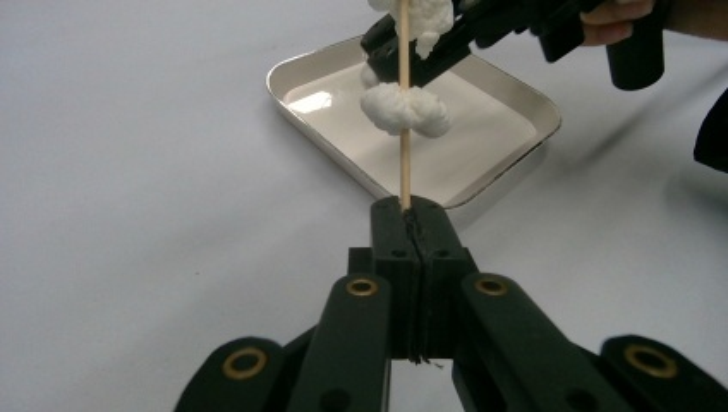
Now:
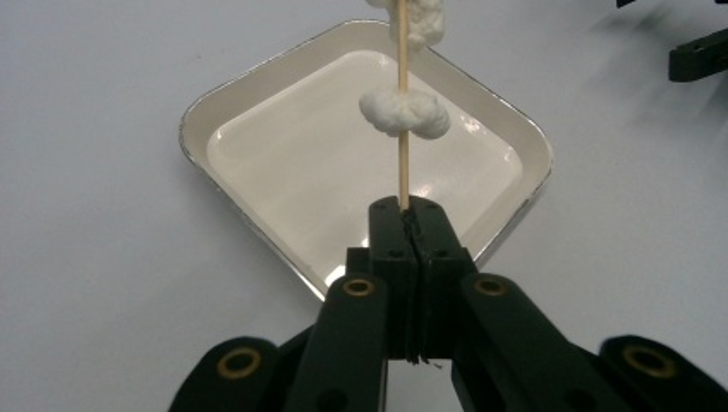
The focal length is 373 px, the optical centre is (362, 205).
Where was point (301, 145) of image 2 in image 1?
[356, 107]
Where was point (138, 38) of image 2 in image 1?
[229, 35]
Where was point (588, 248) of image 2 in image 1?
[596, 193]
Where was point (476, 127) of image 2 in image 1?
[496, 106]
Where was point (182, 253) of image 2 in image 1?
[264, 167]
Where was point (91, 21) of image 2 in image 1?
[195, 24]
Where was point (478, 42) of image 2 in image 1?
[496, 53]
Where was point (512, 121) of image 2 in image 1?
[527, 98]
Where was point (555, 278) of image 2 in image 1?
[568, 210]
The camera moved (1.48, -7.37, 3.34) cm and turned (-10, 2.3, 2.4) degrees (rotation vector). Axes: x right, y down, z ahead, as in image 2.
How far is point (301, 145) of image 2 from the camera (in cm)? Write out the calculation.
In image 1: (356, 107)
Lens distortion: small
Corrected for the turn = (356, 107) rotated by (10, -2.3, -2.4) degrees = (334, 34)
Parallax in y = 34 - 145 = -111 px
Pixels from centre = 34 - 205 = -171 px
Depth = (focal length * move down - pixels from centre * move ahead) / parallax = (373 * (-7.37) - (-171) * 3.34) / (-111) = (-2749.01 - (-571.14)) / (-111) = -2177.87 / (-111) = 19.6 cm
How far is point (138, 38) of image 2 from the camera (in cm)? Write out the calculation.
In image 1: (229, 35)
Lens distortion: small
Corrected for the turn = (229, 35) rotated by (10, -2.3, -2.4) degrees = (188, -48)
Parallax in y = -48 - 38 = -86 px
Pixels from centre = -48 - 205 = -253 px
Depth = (focal length * move down - pixels from centre * move ahead) / parallax = (373 * (-7.37) - (-253) * 3.34) / (-86) = (-2749.01 - (-845.02)) / (-86) = -1903.99 / (-86) = 22.1 cm
